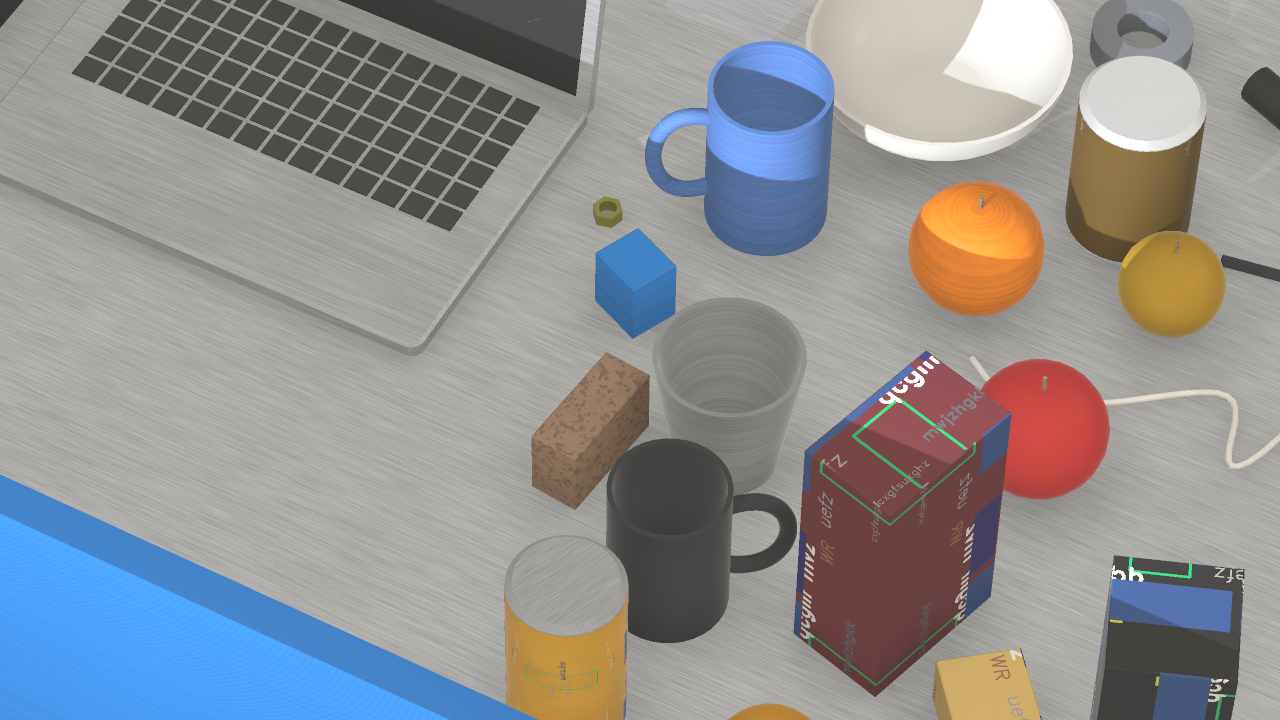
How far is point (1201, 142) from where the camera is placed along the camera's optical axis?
2.83m

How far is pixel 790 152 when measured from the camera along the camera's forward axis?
110.49 inches

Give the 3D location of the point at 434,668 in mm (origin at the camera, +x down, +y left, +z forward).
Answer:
(171, 114, 2688)

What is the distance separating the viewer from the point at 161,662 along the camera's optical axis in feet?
7.75

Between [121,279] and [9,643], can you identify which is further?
[121,279]

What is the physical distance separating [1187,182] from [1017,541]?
247 millimetres

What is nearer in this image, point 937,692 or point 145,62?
point 937,692

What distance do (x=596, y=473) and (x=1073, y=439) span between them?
0.27 metres

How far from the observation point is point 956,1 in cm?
298.0

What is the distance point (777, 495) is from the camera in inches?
108.88

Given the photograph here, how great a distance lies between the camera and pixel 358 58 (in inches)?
116.37

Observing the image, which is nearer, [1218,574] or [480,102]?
[1218,574]

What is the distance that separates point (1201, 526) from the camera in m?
2.75

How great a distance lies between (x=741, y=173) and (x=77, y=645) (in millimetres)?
601

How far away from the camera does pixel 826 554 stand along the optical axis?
2.62 meters

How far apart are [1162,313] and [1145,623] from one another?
1.219ft

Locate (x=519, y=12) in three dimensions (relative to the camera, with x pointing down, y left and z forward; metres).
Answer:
(-0.208, 0.072, 2.909)
